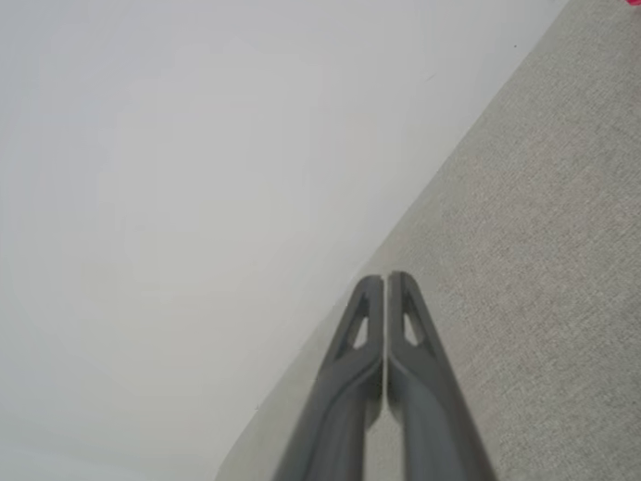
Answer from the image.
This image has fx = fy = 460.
the spot at x=375, y=20 depth value (cm): 50.3
depth margin the spot at x=252, y=357 over the spot at x=57, y=214 (cm): 13.9
depth to the spot at x=571, y=45 (cm): 30.0
